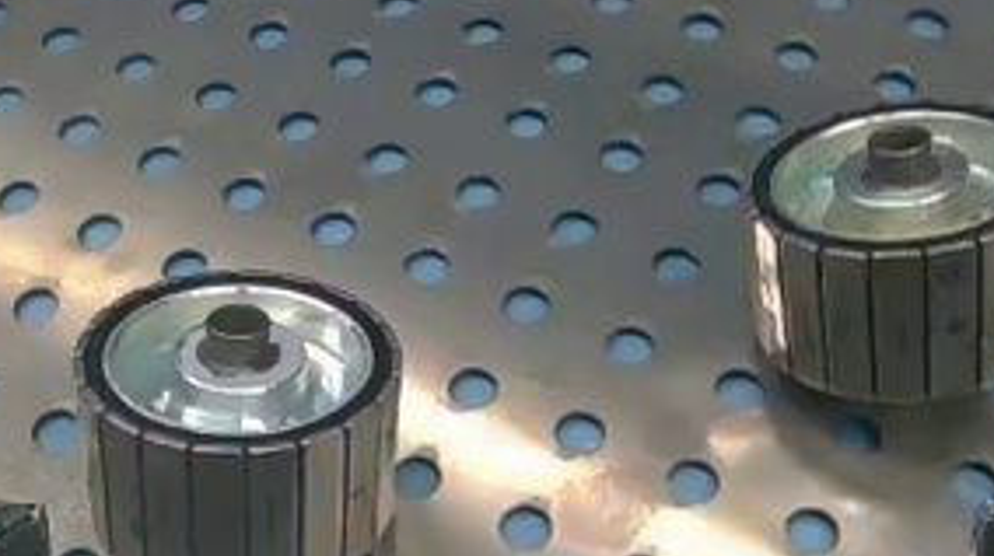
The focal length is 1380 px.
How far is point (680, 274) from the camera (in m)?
0.207
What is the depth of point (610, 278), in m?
0.205
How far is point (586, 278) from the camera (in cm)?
20.6
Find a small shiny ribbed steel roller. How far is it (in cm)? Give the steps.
Pixel: (243, 393)
Endpoints: (89, 435), (397, 435)
Size in pixels = 397 − 89 = 308 px
Actual size ≈ 3.7 cm
Depth = focal length × actual size ÷ size in pixels = 1380 × 3.7 ÷ 308 = 16.6 cm
